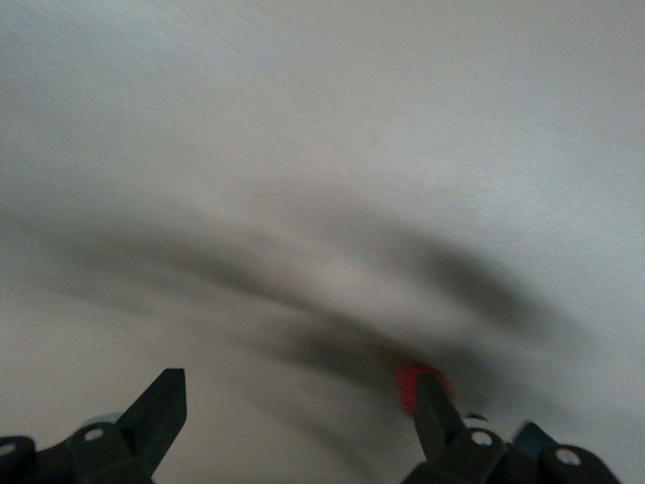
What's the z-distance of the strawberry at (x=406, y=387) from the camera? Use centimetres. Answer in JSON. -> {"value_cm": 23.9}
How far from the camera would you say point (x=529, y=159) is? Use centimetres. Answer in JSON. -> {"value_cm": 21.0}
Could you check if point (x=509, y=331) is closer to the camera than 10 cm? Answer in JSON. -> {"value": false}
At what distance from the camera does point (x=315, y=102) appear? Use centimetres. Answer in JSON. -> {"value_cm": 19.0}
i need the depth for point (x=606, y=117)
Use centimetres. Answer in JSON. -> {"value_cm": 20.7}
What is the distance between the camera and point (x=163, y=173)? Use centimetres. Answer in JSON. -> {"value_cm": 19.2}
